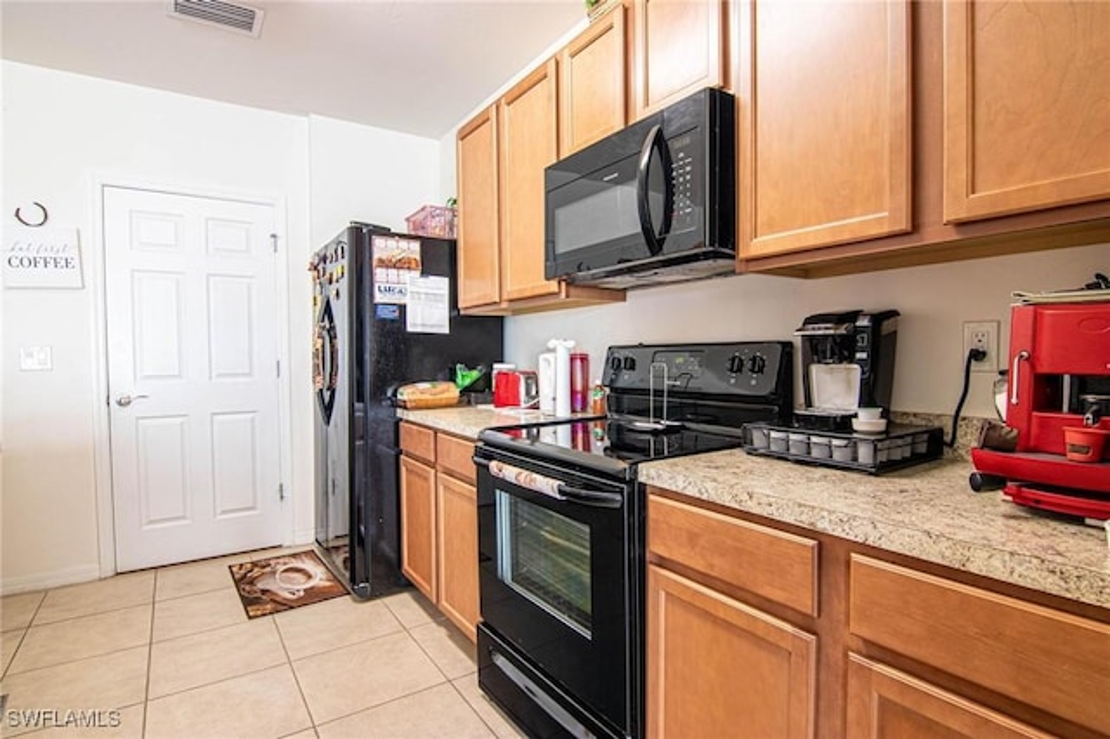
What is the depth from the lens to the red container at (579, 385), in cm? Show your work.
Opposite edges: (579, 350), (579, 413)
Physical size across the line of sight ≈ 25.4 cm
Apparent size = 413 − 350 = 63 px
Focal length ≈ 580 px
Distance = focal length × physical size / apparent size = 580 × 25.4 / 63 = 233.8 cm
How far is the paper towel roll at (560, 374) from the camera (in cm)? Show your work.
Opposite edges: (561, 339), (561, 417)
Physical size across the line of sight ≈ 31.1 cm
Apparent size = 417 − 339 = 78 px
Distance = focal length × physical size / apparent size = 580 × 31.1 / 78 = 231.3 cm
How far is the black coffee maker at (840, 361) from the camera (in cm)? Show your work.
Opposite edges: (830, 311), (830, 426)
Physical size across the line of sight ≈ 28.0 cm
Apparent size = 426 − 311 = 115 px
Distance = focal length × physical size / apparent size = 580 × 28.0 / 115 = 141.2 cm
